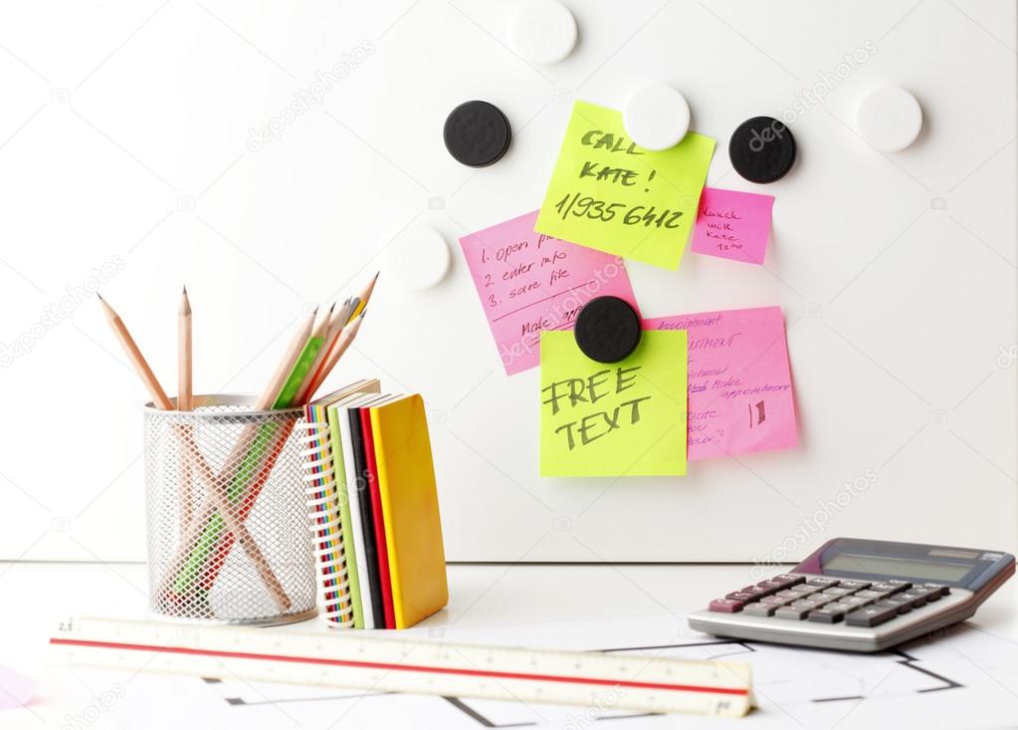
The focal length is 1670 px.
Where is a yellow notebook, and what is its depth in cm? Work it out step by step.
Position in the image: (409, 509)
Opposite edges: (397, 399), (422, 619)
Size in the image = √((422 - 397)² + (619 - 399)²) = 221 px
Real size ≈ 10.2 cm
Depth = focal length · real size / size in the image = 1670 · 10.2 / 221 = 77.1 cm
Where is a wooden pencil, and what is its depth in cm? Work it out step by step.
Position in the image: (197, 456)
Opposite edges: (97, 294), (286, 608)
Size in the image = √((286 - 97)² + (608 - 294)²) = 366 px
Real size ≈ 17.1 cm
Depth = focal length · real size / size in the image = 1670 · 17.1 / 366 = 78.0 cm
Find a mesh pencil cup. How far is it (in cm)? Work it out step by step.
Position in the image: (226, 513)
Opposite edges: (208, 395), (245, 623)
Size in the image = √((245 - 208)² + (623 - 395)²) = 231 px
Real size ≈ 10.8 cm
Depth = focal length · real size / size in the image = 1670 · 10.8 / 231 = 78.1 cm
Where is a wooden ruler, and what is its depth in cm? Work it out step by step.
Position in the image: (406, 664)
Opposite edges: (50, 638), (747, 689)
Size in the image = √((747 - 50)² + (689 - 638)²) = 699 px
Real size ≈ 28.9 cm
Depth = focal length · real size / size in the image = 1670 · 28.9 / 699 = 69.0 cm
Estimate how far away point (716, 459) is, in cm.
88.2
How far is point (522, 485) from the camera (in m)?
0.894
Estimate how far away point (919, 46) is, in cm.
85.9
